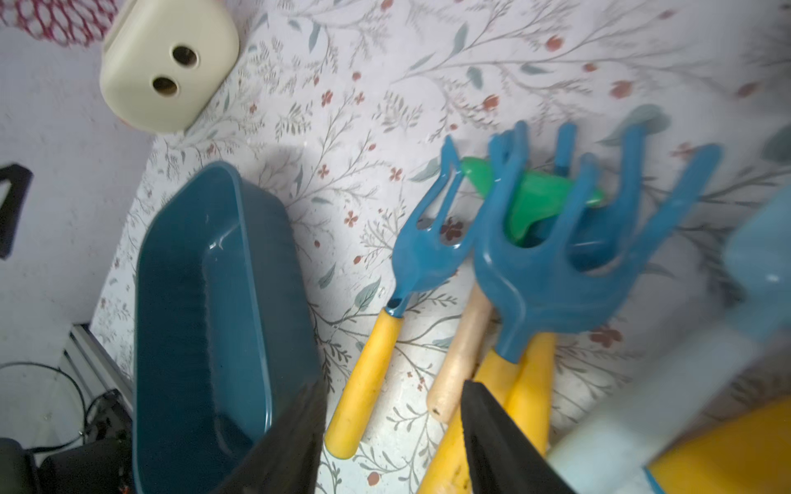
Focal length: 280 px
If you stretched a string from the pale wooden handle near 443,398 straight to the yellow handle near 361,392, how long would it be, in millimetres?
55
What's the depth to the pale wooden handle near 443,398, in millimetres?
167
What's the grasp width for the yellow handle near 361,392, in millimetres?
22
